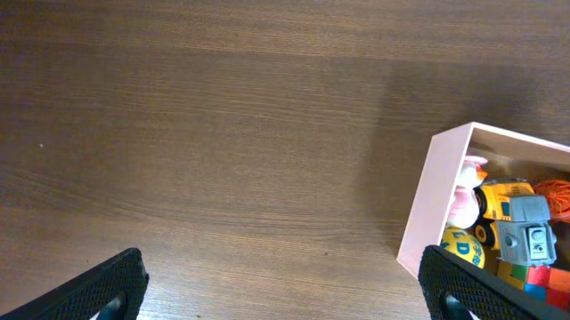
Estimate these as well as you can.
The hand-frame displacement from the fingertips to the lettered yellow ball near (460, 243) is 8.2 inches to the right, 6.6 inches down and 7.7 inches forward.
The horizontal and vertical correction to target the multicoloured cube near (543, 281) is 12.0 inches to the right and 8.1 inches down.
